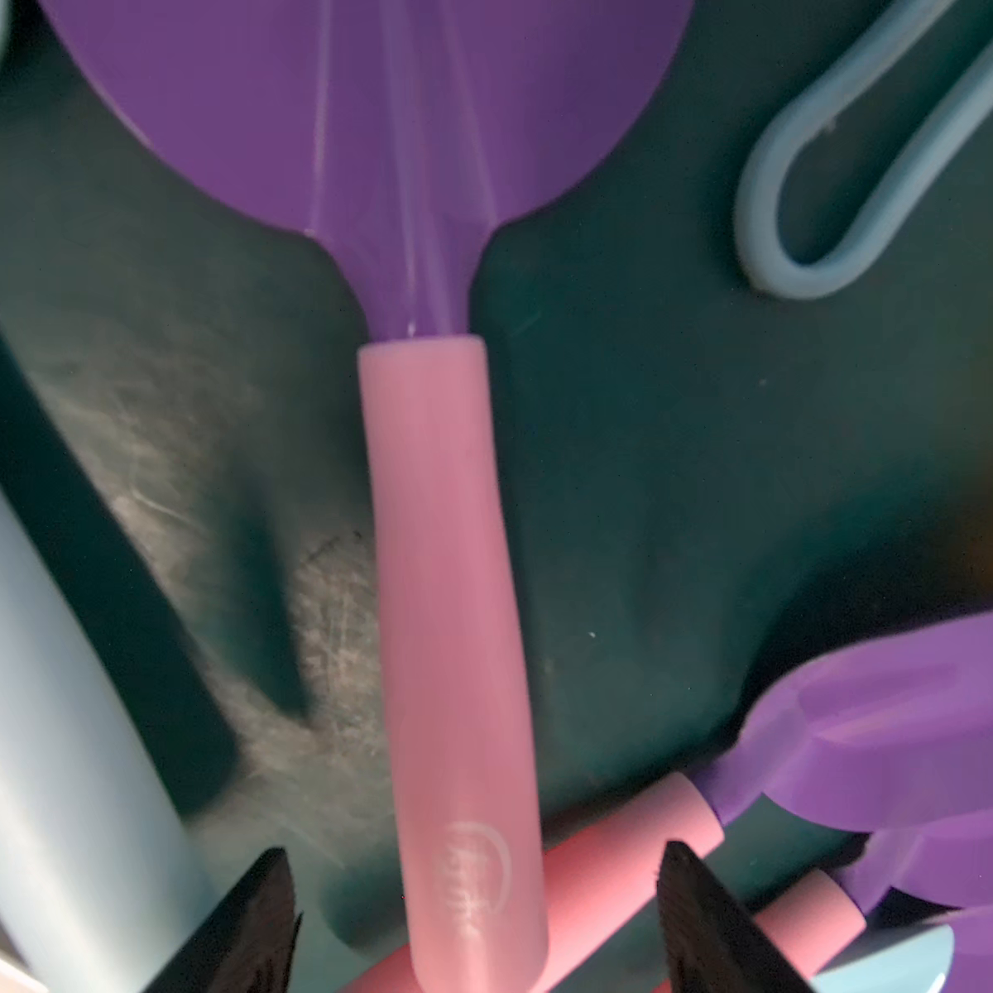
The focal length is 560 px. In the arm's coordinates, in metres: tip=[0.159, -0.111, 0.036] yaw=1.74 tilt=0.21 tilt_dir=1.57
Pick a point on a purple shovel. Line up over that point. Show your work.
Purple shovel: at (388, 126)
Going straight down, the gripper lands at: (477, 842)
Offset right in the image ≈ -0.006 m
Offset up in the image ≈ 0.097 m
Image right, in the arm's axes = (cos(yaw), sin(yaw)) = (cos(1.74), sin(1.74)) = (-0.168, 0.986)
Image up, in the arm's axes = (-sin(yaw), cos(yaw)) = (-0.986, -0.168)
Move = offset right * image right + offset up * image up = -0.006 * (-0.168, 0.986) + 0.097 * (-0.986, -0.168) = (-0.095, -0.022) m
Target = tip + move = (0.159, -0.111) + (-0.095, -0.022) = (0.064, -0.133) m
Length of the move = sqrt((-0.095)^2 + (-0.022)^2) = 0.098 m
Lined up before the move (within 0.02 m)? 0.098 >= 0.02, so no
